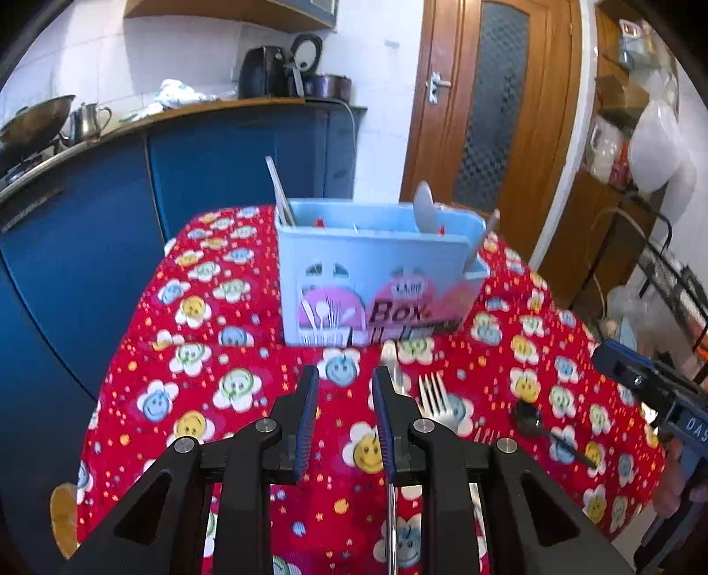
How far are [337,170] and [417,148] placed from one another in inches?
17.86

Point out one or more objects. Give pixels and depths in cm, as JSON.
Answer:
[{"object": "fork", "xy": [436, 400], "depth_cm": 20.3}]

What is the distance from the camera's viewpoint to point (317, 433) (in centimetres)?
17.8

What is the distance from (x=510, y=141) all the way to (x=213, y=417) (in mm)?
1584

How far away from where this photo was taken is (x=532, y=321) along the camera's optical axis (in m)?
0.279

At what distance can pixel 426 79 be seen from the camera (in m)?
1.010

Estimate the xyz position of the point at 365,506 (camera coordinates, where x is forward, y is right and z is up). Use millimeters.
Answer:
(139, 11, -130)

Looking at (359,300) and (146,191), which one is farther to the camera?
(146,191)

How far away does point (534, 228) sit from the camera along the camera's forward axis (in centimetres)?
125.5

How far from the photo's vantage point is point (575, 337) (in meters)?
0.265

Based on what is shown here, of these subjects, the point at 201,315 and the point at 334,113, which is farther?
the point at 334,113

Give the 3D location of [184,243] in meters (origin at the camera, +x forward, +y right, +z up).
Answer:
(0.350, -0.245, 0.088)

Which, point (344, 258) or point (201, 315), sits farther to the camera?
point (201, 315)

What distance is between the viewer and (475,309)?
12.67 inches

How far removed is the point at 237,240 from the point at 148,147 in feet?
1.174

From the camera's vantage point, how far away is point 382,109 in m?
1.217

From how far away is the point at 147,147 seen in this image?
392mm

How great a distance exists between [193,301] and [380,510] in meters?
0.261
